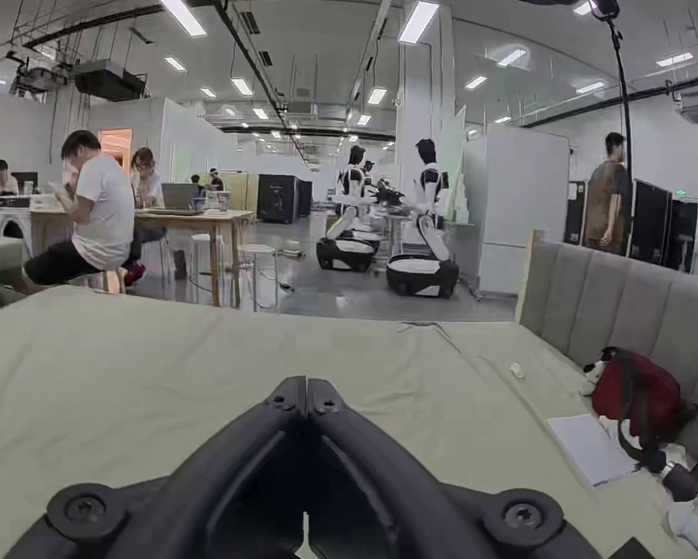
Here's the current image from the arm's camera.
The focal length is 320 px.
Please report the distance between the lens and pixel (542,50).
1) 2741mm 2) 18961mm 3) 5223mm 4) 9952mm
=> 3
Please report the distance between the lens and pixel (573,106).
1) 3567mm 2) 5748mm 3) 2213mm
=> 2
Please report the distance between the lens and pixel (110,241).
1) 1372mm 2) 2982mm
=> 1
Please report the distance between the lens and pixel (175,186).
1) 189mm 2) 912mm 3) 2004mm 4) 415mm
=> 3
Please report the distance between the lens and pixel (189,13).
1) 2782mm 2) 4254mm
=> 1
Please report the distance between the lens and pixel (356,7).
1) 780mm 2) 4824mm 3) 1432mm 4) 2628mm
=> 2
